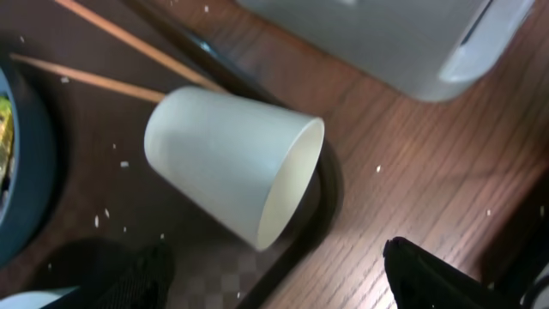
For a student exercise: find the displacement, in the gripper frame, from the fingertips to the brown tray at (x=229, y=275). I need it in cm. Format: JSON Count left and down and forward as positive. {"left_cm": 3.1, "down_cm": 8.3, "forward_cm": 6.1}
